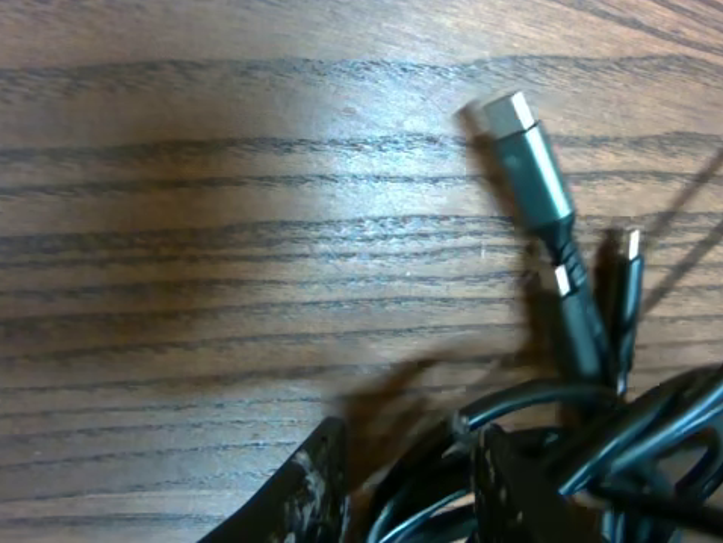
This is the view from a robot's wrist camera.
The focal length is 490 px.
Prompt: fingers to the smaller plug at column 628, row 283 how far
(in inches) Format: JSON
Response: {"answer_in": 2.8}

